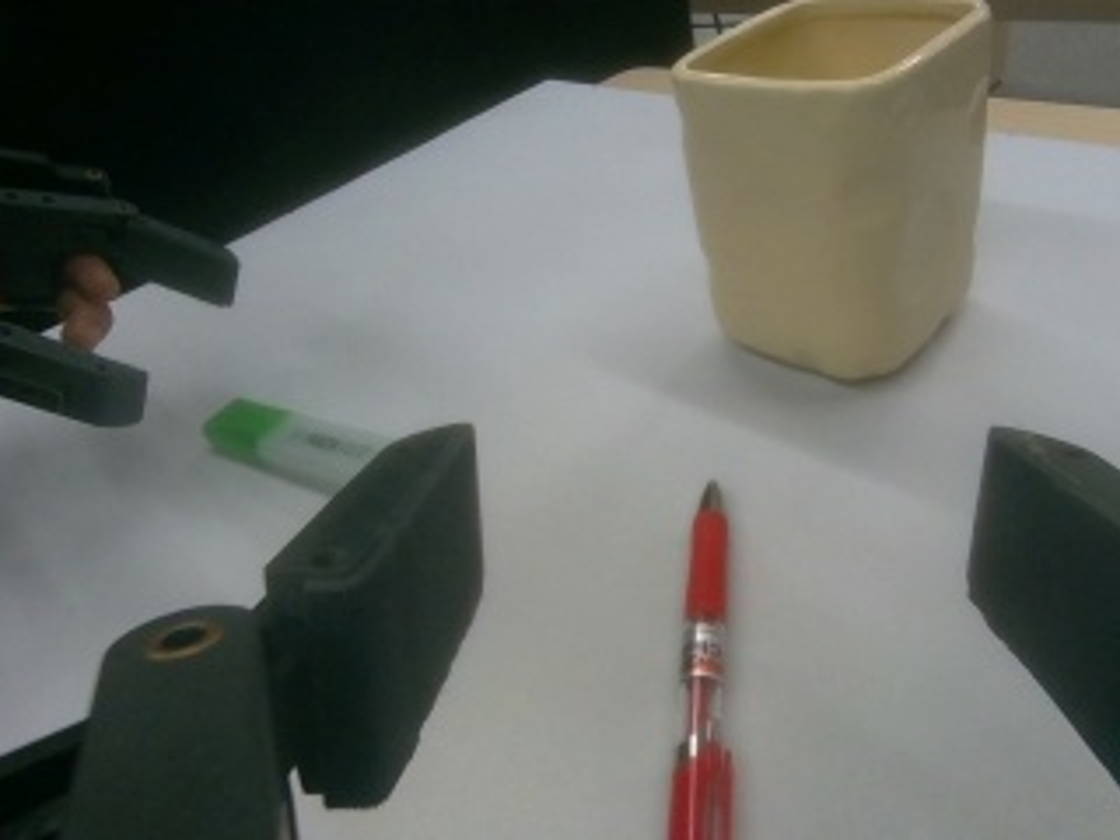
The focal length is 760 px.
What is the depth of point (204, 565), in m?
0.278
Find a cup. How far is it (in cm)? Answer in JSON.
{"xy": [834, 187], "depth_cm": 22.9}
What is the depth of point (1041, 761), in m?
0.176
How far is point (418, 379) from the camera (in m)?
0.343
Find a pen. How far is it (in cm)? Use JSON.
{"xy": [705, 684], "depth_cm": 19.6}
